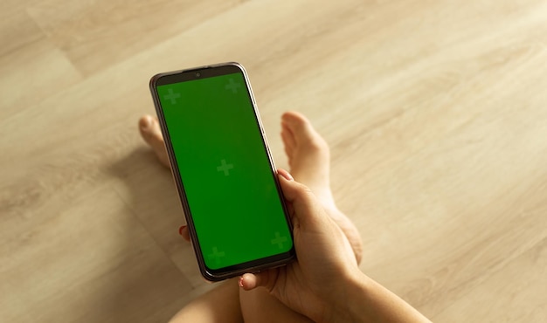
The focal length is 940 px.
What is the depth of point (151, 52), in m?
0.871
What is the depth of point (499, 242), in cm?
81.7
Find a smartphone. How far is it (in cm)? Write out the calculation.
Location: (222, 169)
Opposite edges: (192, 68), (253, 271)
Apparent size = sqrt((253 - 192)^2 + (271 - 68)^2) = 212 px
Real size ≈ 15.6 cm
Distance from the camera = focal length * real size / apparent size = 940 * 15.6 / 212 = 69.2 cm
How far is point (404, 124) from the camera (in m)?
0.871
